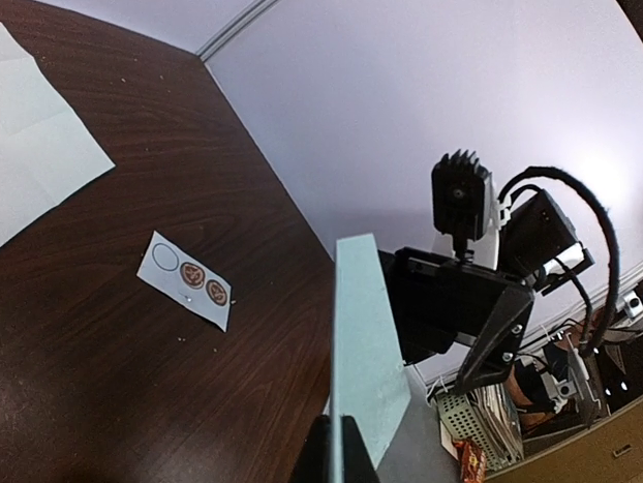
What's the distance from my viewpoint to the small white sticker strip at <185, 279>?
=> 341 millimetres or so.
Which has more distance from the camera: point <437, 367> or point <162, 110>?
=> Point <437, 367> is the farther one.
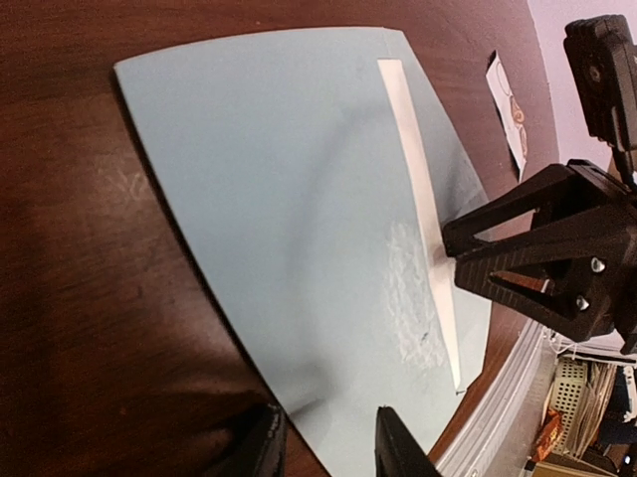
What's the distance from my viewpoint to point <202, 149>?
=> 76 millimetres or so.
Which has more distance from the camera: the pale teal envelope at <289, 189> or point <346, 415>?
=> Point <346, 415> is the farther one.
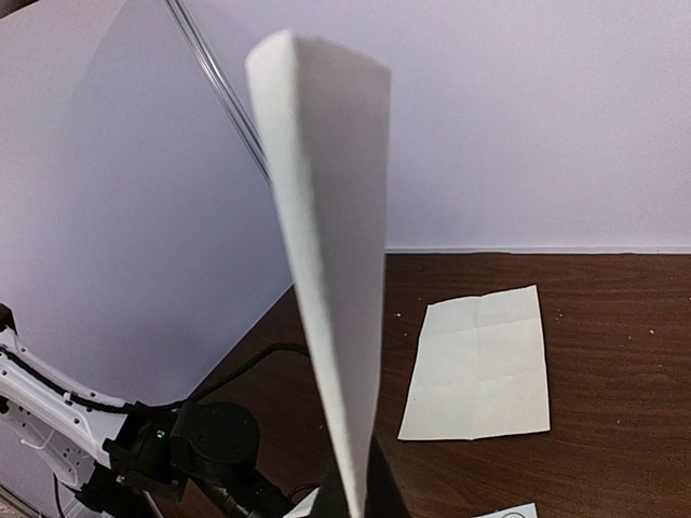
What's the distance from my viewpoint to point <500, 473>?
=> 325 millimetres or so.
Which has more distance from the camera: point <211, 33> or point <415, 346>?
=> Point <211, 33> is the farther one.
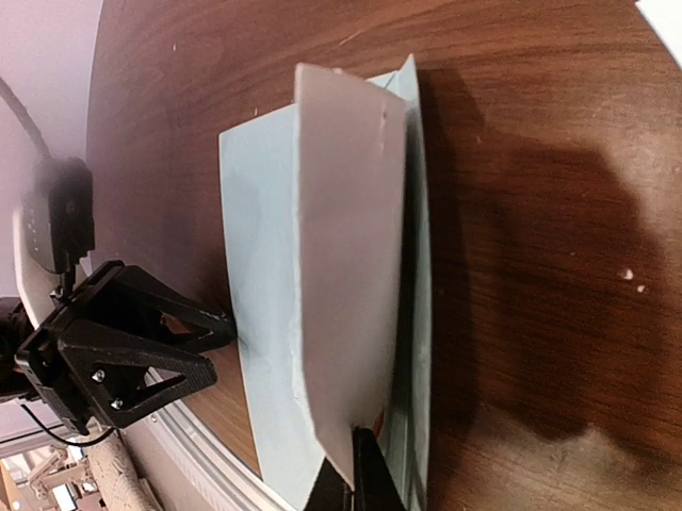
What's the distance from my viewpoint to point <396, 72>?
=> 107 millimetres or so.
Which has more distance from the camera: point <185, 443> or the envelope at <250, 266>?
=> Point <185, 443> is the farther one.
